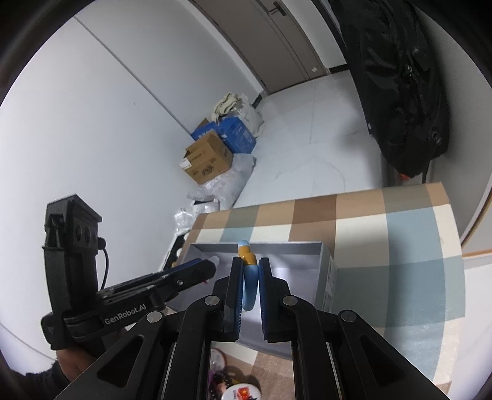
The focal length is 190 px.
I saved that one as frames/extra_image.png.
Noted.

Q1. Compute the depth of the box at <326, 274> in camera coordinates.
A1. 0.145 metres

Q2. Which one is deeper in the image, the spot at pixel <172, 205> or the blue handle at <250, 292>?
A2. The spot at pixel <172, 205>

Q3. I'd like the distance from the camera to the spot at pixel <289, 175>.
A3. 1.006 metres

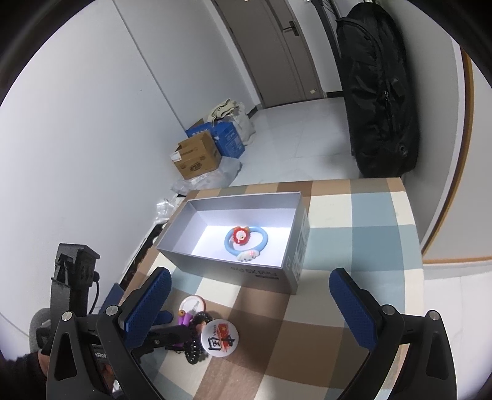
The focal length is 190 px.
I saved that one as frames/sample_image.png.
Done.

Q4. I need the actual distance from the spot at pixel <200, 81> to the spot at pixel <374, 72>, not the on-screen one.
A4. 1.658 metres

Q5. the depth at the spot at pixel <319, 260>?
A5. 0.208 metres

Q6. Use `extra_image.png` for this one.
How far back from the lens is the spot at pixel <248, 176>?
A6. 1.182 metres

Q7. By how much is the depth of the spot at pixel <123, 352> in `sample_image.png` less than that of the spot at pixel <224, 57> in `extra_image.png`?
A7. 1.606 metres

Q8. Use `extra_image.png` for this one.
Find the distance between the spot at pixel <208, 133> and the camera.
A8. 1.123 metres

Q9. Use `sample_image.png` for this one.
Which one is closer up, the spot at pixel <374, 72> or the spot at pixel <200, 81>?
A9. The spot at pixel <374, 72>

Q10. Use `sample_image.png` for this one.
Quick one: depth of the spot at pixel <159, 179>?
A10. 1.132 metres

